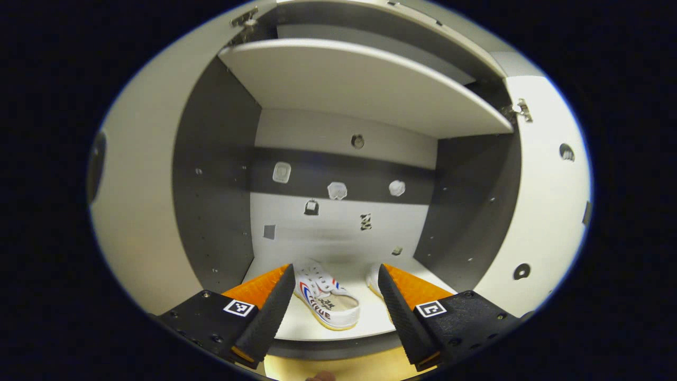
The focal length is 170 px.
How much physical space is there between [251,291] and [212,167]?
7.49 inches

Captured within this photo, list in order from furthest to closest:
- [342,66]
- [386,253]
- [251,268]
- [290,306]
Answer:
[386,253], [251,268], [290,306], [342,66]

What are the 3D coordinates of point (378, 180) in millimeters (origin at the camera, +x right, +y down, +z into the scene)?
(101, -34, 410)

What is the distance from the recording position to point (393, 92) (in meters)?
0.207

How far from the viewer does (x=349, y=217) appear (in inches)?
16.43

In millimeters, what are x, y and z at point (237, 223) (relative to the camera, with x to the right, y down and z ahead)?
(-199, 68, 289)

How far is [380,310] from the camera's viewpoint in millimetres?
245

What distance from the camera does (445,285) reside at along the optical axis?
307 millimetres

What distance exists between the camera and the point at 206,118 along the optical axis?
139mm

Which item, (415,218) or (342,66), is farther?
(415,218)

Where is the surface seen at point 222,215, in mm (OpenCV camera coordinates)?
(-185, 41, 224)

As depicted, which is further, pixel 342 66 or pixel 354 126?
pixel 354 126

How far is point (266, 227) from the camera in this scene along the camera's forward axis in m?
0.384

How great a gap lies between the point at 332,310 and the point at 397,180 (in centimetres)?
36.3

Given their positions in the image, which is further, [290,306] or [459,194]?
[459,194]

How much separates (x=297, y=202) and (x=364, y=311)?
1.007 feet

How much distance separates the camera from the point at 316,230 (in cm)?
41.0

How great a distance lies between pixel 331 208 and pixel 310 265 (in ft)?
0.535

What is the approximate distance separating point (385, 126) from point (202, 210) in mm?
424

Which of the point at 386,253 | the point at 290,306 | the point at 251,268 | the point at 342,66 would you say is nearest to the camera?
the point at 342,66

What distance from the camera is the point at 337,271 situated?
0.388 m

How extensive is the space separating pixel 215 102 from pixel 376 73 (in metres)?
0.210

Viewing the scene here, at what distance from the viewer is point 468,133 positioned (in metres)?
0.285
